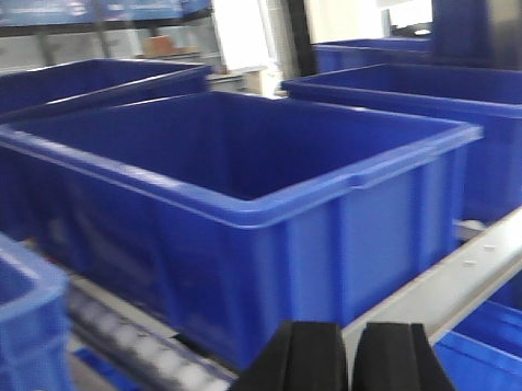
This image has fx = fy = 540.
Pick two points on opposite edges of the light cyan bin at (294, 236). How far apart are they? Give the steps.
Physical span ≈ 53.2 cm
Endpoints: (23, 203), (444, 255)
Apparent span = sqrt((444 - 23)^2 + (255 - 203)^2) = 424 px
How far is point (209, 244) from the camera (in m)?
0.444
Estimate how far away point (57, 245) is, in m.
0.676
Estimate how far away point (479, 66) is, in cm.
120.6
